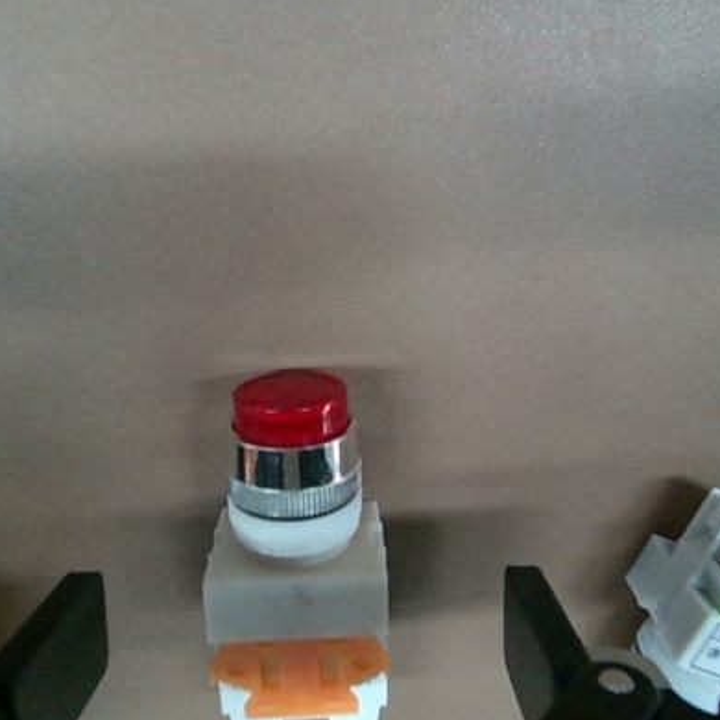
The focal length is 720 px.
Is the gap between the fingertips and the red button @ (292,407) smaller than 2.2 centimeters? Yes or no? No.
